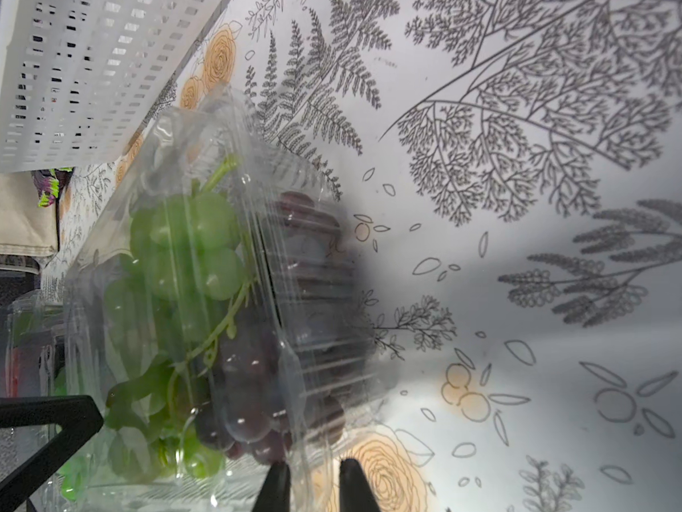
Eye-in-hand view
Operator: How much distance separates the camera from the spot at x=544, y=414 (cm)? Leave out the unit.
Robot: 11.2
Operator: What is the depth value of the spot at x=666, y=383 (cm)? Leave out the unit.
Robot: 9.6
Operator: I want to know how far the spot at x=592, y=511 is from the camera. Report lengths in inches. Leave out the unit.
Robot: 4.1
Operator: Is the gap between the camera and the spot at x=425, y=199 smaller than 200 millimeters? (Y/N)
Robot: Y.
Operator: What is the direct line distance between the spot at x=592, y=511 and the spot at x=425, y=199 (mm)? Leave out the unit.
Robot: 95
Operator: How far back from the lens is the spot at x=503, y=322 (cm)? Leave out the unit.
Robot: 12.1
